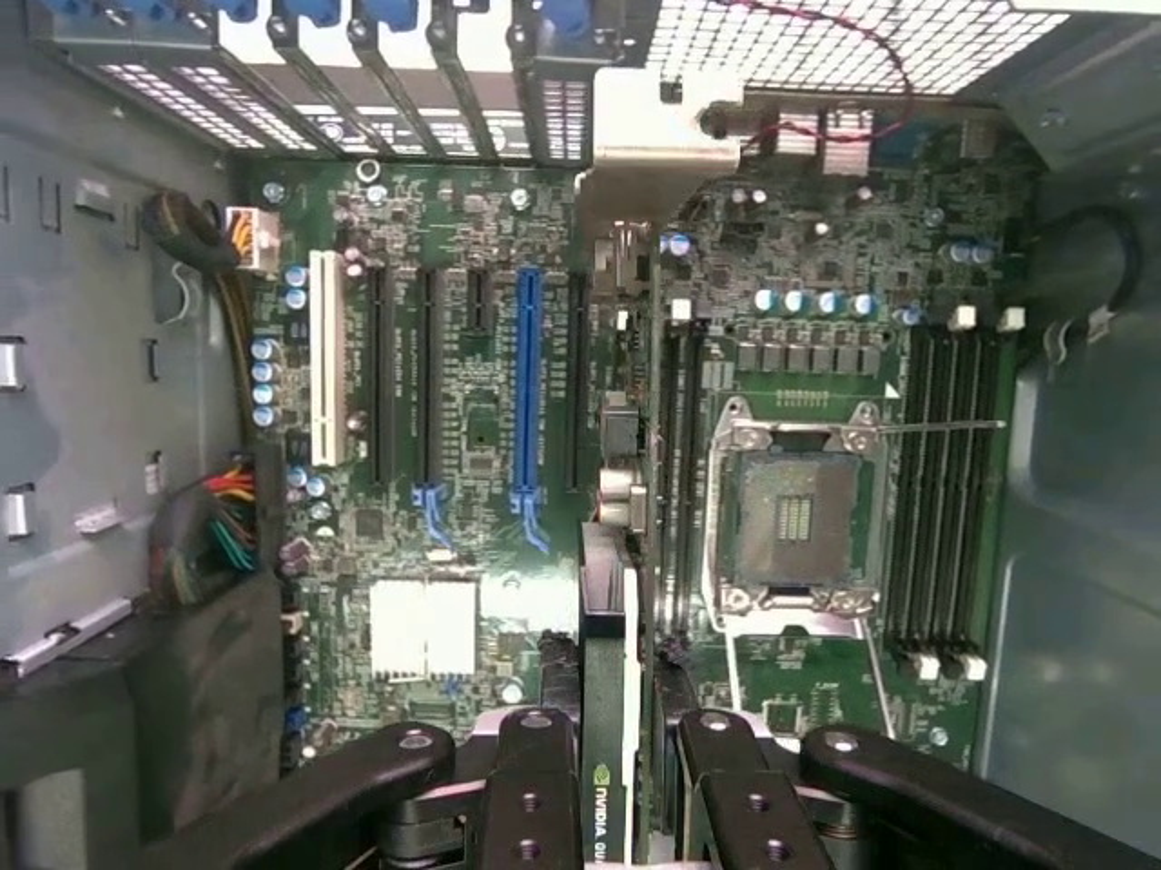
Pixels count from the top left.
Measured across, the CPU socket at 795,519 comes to 0.08 meters.
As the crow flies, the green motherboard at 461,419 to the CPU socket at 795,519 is 0.15 meters.
